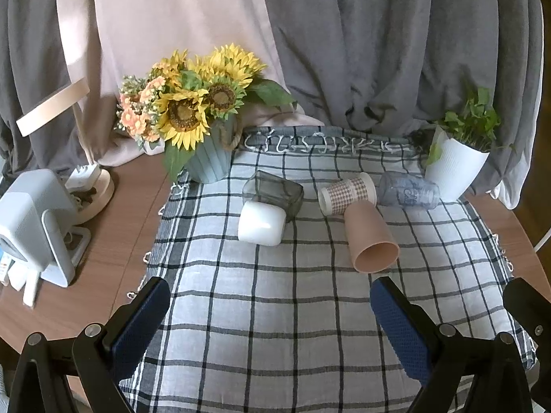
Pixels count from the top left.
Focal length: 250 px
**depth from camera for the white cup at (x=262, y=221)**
Approximately 0.363 m

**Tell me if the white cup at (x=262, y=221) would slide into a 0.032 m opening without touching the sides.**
No

